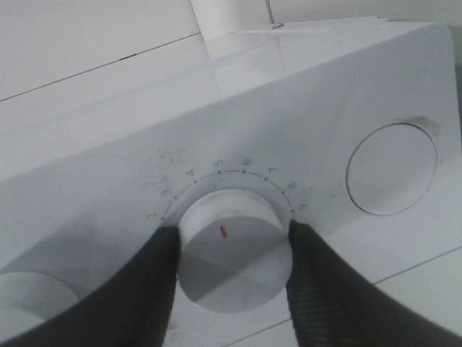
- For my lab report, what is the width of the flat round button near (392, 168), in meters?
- Approximately 0.036 meters
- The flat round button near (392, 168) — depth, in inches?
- Approximately 5.3 inches
